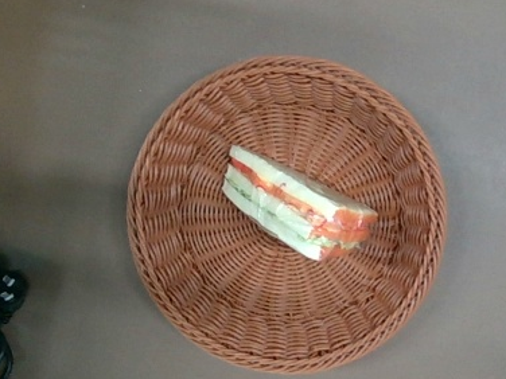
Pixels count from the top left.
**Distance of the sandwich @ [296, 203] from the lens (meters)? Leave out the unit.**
0.467

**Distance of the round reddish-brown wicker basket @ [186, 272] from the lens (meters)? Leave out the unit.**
0.521

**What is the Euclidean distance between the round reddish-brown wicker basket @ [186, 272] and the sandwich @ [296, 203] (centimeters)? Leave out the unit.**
14.1

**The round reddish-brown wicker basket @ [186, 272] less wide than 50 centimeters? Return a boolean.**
true

